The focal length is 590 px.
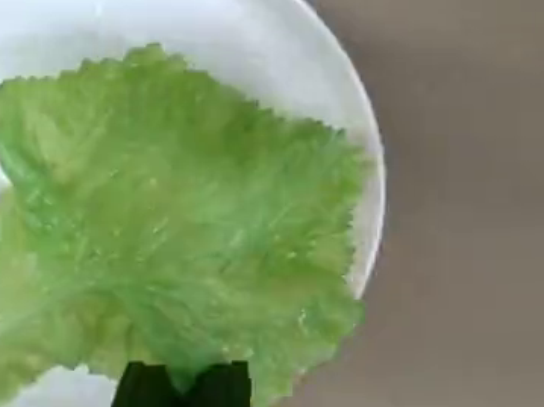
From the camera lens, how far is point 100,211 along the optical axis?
144 mm

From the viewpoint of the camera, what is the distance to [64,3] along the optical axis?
0.166m

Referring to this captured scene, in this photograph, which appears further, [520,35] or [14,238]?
[520,35]

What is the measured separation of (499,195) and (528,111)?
0.107 ft

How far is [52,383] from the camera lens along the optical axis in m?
0.214

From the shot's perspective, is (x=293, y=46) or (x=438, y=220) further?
(x=438, y=220)

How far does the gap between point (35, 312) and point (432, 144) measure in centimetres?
14.3

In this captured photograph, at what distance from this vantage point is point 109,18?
16.9 cm

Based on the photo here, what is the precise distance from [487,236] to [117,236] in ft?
0.492

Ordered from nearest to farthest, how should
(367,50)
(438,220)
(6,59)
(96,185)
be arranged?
(96,185)
(6,59)
(367,50)
(438,220)

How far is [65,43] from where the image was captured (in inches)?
6.67

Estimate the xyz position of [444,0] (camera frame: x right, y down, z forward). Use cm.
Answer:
(5.5, -6.5, 19.3)

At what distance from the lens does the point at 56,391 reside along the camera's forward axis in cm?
21.4

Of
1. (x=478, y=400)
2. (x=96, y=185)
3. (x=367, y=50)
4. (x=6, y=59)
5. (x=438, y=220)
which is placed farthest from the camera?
(x=478, y=400)

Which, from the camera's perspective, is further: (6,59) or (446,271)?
(446,271)

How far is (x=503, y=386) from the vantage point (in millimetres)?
266

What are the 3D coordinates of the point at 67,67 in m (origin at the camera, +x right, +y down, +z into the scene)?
(-0.062, -0.041, 0.172)

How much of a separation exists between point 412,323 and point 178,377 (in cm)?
13.4

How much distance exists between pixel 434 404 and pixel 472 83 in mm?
142

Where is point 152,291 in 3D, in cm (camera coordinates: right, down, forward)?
(-2.9, 2.2, 14.1)

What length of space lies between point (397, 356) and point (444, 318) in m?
0.025

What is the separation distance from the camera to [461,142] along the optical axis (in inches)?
8.43

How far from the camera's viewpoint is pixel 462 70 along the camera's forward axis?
203 millimetres
